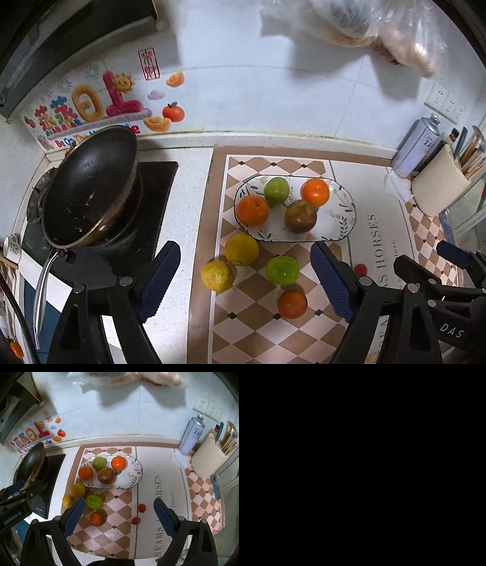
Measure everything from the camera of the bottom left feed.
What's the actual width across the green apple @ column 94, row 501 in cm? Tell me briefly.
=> Just about 6.0 centimetres.
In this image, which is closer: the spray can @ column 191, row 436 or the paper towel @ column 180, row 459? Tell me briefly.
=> That would be the spray can.
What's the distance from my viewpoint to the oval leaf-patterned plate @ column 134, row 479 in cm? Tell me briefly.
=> Roughly 36.8 centimetres.
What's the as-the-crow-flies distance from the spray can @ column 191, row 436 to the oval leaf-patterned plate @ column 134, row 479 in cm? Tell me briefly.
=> 35.1 centimetres or so.
